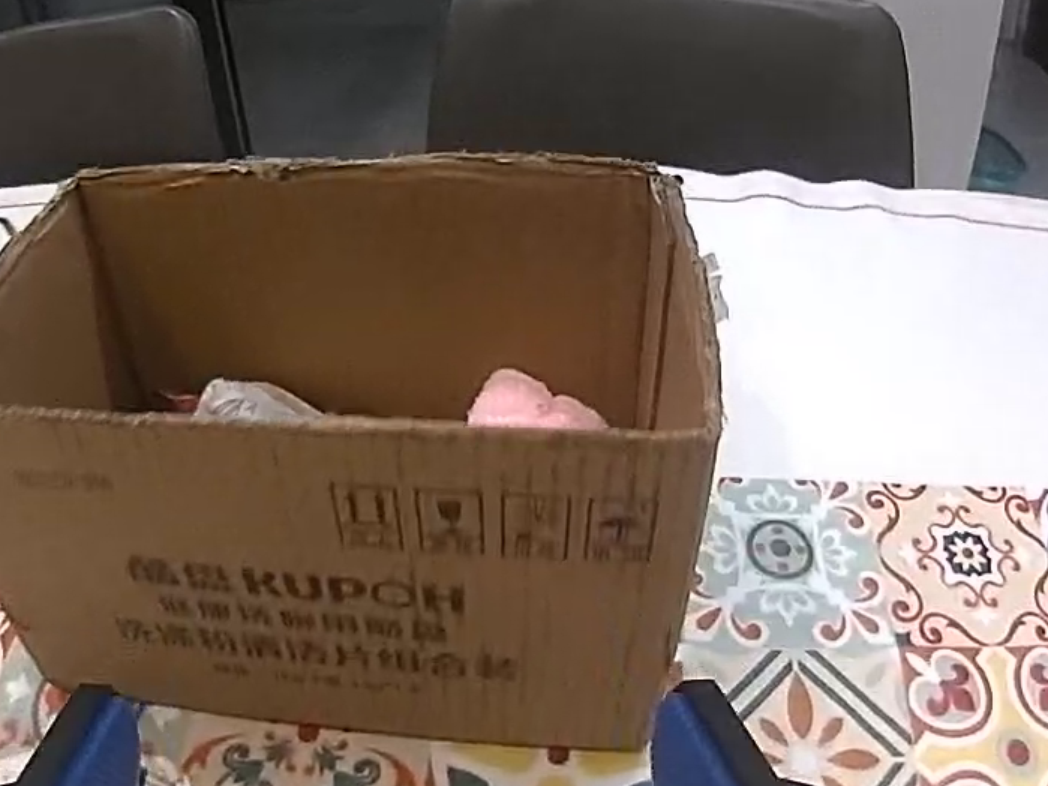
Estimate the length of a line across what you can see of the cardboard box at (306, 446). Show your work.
True size ≈ 20.2 cm
Opposite edges: (296, 720), (317, 164)
Size in pixels = √((317 - 296)² + (720 - 164)²) = 556 px
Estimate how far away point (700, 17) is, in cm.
60.9
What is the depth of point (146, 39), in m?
0.662
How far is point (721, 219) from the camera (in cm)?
55.5
